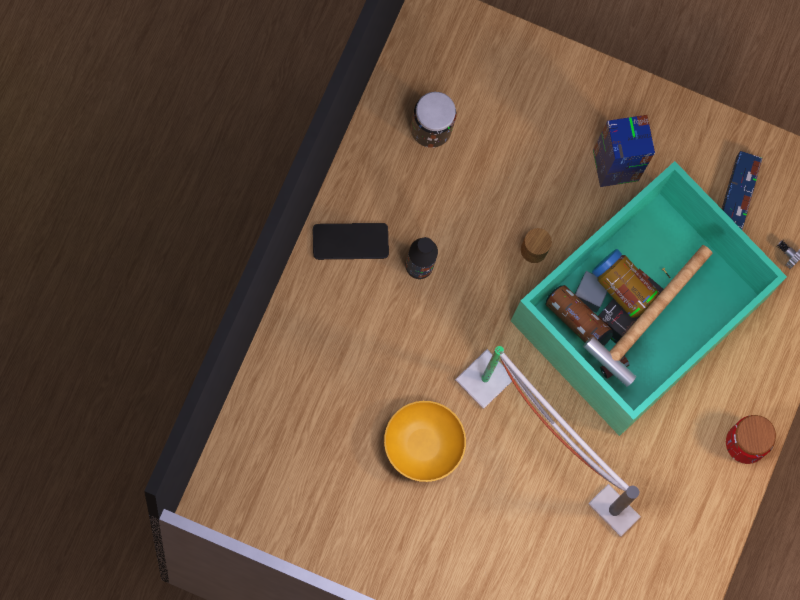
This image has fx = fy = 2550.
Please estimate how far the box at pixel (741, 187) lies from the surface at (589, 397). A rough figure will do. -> roughly 0.5 m
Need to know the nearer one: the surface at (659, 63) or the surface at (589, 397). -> It's the surface at (589, 397).
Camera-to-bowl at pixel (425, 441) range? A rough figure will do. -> That's 4.8 m.
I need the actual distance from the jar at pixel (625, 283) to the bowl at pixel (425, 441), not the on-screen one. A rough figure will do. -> It comes to 0.5 m.
